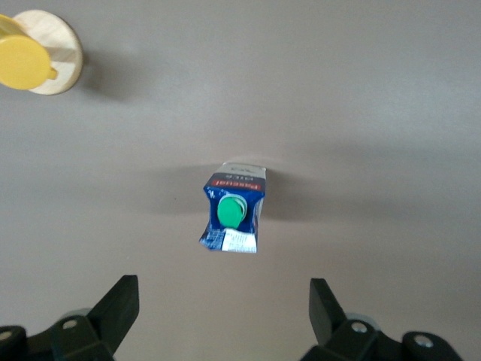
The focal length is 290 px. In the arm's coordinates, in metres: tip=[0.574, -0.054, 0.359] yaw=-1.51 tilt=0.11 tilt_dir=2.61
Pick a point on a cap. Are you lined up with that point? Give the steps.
Cap: pixel (233, 206)
Where the gripper would land: (241, 216)
Gap right in the picture ≈ -0.009 m
Gap up in the picture ≈ 0.010 m
Picture right, in the arm's axes = (cos(yaw), sin(yaw)) = (cos(-1.51), sin(-1.51)) = (0.061, -0.998)
Picture up, in the arm's axes = (-sin(yaw), cos(yaw)) = (0.998, 0.061)
Move = gap right × picture right + gap up × picture up = -0.009 × (0.061, -0.998) + 0.010 × (0.998, 0.061) = (0.009, 0.010) m
Goal = tip + move = (0.574, -0.054) + (0.009, 0.010) = (0.583, -0.044) m
Distance to move = √(0.009² + 0.010²) = 0.013 m
Lined up (within 0.02 m)? 0.013 < 0.02, so yes
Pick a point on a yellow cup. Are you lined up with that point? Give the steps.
Yellow cup: pixel (25, 68)
Where the gripper would land: (241, 216)
Gap right in the picture ≈ -0.273 m
Gap up in the picture ≈ 0.174 m
Picture right, in the arm's axes = (cos(yaw), sin(yaw)) = (cos(-1.51), sin(-1.51)) = (0.061, -0.998)
Picture up, in the arm's axes = (-sin(yaw), cos(yaw)) = (0.998, 0.061)
Move = gap right × picture right + gap up × picture up = -0.273 × (0.061, -0.998) + 0.174 × (0.998, 0.061) = (0.157, 0.283) m
Goal = tip + move = (0.574, -0.054) + (0.157, 0.283) = (0.731, 0.229) m
Distance to move = √(0.157² + 0.283²) = 0.324 m
Lined up (within 0.02 m)? 0.324 ≥ 0.02, so no
